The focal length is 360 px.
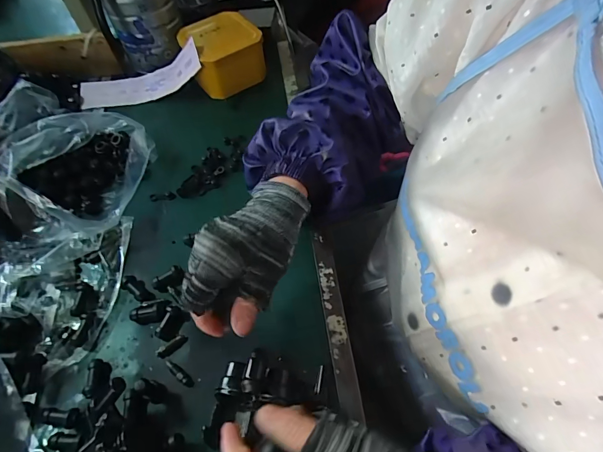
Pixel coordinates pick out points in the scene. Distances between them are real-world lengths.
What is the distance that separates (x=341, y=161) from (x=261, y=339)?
18.2 cm

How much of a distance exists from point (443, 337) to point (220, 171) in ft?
1.051

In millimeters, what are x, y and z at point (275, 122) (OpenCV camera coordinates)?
(-22, -86, 305)

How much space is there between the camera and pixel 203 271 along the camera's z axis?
0.246 metres

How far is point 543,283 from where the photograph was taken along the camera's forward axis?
0.633 ft

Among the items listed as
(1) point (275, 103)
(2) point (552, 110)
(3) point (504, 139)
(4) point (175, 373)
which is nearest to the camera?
(2) point (552, 110)

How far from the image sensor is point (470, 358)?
0.230 m

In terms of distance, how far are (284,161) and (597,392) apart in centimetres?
23.9

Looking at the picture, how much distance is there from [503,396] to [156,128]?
0.475 m

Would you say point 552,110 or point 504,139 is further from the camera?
point 504,139

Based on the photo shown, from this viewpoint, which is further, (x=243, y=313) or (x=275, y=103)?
(x=275, y=103)

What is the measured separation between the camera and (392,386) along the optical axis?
0.393 meters

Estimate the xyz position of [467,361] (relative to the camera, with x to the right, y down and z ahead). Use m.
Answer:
(0.106, 0.087, 0.233)

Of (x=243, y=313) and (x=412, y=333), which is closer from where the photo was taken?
(x=243, y=313)

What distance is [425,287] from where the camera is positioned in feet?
0.843

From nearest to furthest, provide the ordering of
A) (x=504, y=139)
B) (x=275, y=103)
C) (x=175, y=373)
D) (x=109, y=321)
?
(x=504, y=139) < (x=175, y=373) < (x=109, y=321) < (x=275, y=103)

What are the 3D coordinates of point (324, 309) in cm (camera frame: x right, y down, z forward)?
(2.3, 8.3, 36.1)

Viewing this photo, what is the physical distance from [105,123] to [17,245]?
0.570ft

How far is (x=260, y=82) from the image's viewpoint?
0.549m

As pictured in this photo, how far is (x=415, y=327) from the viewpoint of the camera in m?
0.275

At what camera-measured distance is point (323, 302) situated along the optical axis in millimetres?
364

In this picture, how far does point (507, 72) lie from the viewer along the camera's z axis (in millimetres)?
209

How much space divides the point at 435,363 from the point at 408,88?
0.201 metres
